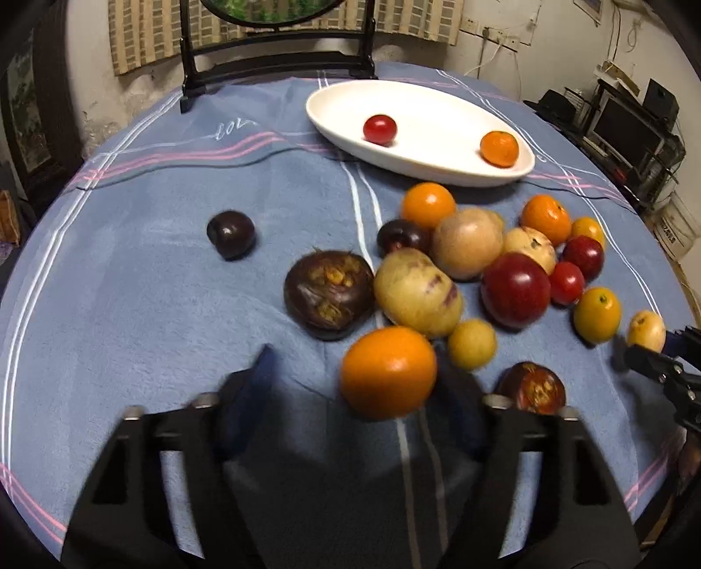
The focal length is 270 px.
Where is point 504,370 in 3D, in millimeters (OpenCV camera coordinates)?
(82, 50, 120)

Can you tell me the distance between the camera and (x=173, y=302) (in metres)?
0.130

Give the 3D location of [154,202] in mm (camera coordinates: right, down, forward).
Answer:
(-165, -63, 176)

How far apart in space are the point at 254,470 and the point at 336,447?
37 mm

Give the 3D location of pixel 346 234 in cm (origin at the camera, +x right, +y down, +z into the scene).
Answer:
(-0.2, -2.7, 16.8)

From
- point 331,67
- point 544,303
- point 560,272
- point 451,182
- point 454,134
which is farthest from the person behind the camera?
point 331,67

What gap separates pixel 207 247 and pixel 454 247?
5.82 inches

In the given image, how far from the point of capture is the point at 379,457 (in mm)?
94

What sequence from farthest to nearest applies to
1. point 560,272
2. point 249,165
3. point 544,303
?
point 249,165 > point 560,272 > point 544,303

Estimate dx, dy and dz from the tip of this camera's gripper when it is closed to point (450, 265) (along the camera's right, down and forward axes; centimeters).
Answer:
(5.5, -4.2, 1.1)

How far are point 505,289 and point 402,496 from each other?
0.106m

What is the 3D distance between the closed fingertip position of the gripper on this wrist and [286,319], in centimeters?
3.5

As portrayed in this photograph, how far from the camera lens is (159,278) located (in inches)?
5.44

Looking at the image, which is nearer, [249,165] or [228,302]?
[228,302]

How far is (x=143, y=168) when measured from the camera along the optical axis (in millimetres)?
204

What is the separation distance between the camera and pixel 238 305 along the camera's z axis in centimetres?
13.3

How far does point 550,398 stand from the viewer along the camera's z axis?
92mm

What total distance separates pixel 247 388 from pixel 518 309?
125 millimetres

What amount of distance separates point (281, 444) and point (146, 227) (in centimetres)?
17.9

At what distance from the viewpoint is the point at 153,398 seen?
9.7cm

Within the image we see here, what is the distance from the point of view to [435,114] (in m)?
0.302

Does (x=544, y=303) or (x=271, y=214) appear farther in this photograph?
(x=271, y=214)

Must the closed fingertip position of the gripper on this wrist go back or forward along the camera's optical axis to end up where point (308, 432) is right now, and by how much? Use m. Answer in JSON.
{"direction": "back", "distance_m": 0.031}

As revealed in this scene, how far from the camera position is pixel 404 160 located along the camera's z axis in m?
0.176

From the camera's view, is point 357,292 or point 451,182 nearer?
point 357,292

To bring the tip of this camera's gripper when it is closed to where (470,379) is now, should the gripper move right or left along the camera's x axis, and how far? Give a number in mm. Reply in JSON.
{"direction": "right", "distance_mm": 44}

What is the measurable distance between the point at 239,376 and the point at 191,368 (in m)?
0.044
